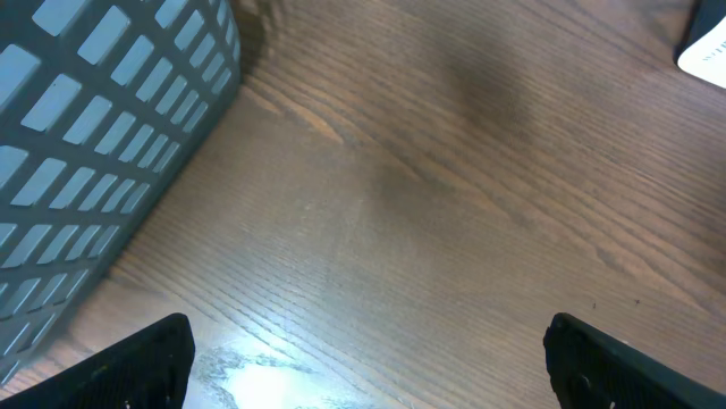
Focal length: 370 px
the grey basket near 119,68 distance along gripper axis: 11.7 cm
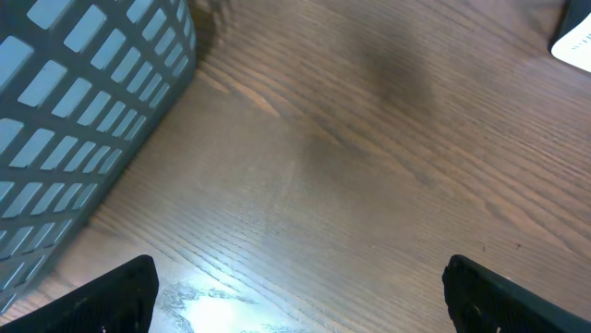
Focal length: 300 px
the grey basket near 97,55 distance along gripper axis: 11.7 cm
